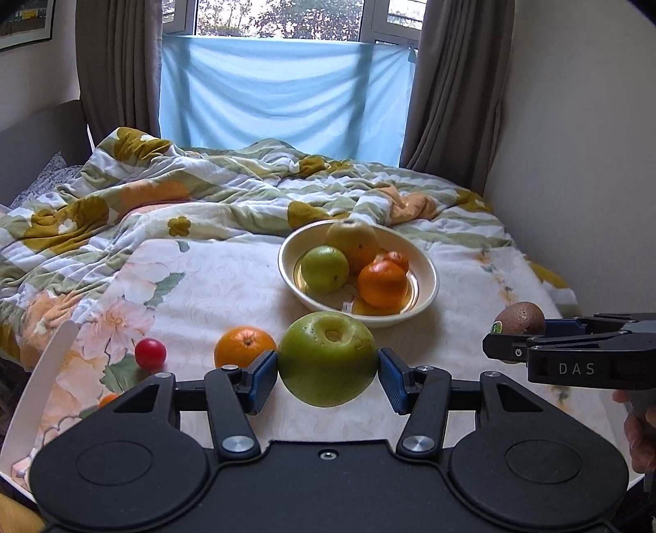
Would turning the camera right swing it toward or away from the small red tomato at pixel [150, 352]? Away from
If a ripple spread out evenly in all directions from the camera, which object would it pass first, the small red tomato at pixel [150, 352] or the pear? The small red tomato
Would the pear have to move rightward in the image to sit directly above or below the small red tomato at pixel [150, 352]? No
